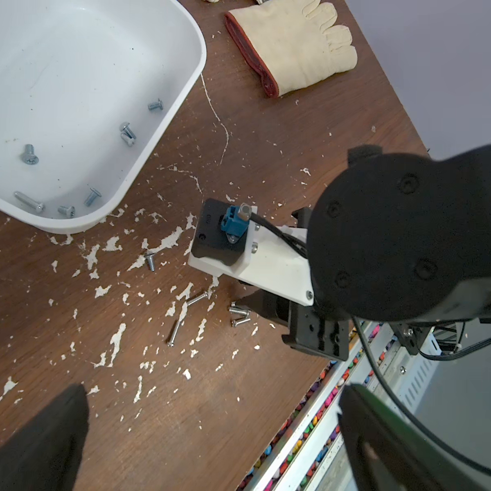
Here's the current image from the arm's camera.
Give the two-axis move, ignoring depth, that centers the gripper on the short screw at 23,198.
Answer: I'd say 15.6 centimeters to the left and 1.5 centimeters up.
fingertips to the short screw at 23,198, forward component along the tool axis only?
Answer: Close to 15.8 centimeters.
